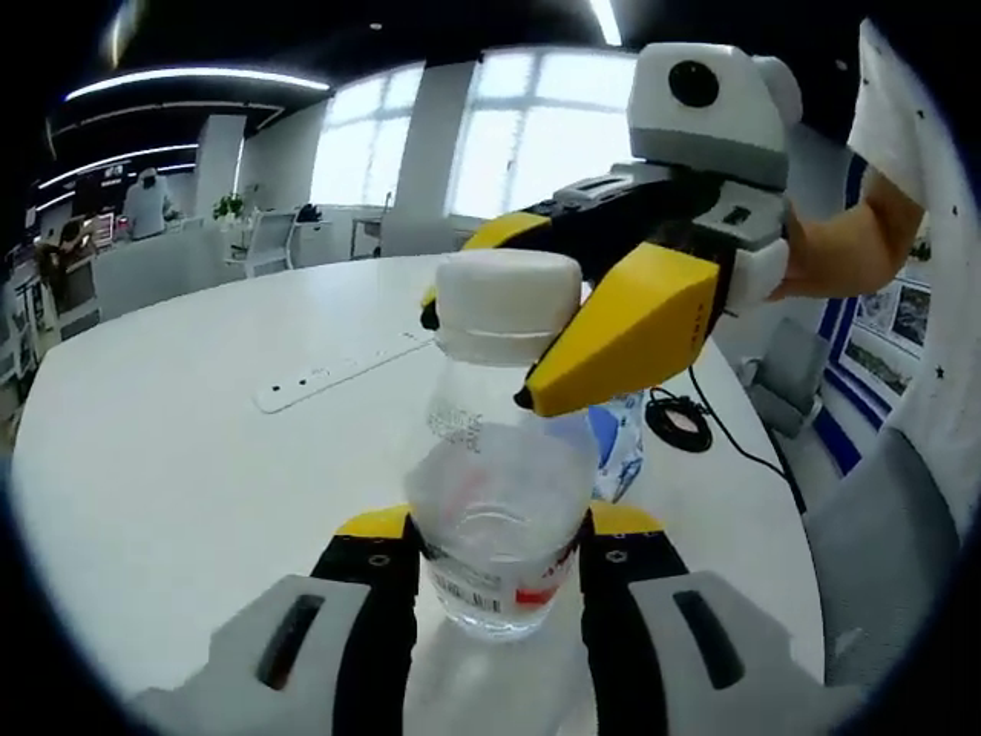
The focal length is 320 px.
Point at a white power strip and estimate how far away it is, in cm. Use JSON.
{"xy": [287, 391], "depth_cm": 29.4}
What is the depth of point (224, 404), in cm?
24.4
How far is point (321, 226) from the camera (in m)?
2.662
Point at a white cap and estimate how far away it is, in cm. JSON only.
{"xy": [506, 299], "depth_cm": 6.2}
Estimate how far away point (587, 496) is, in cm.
8.1
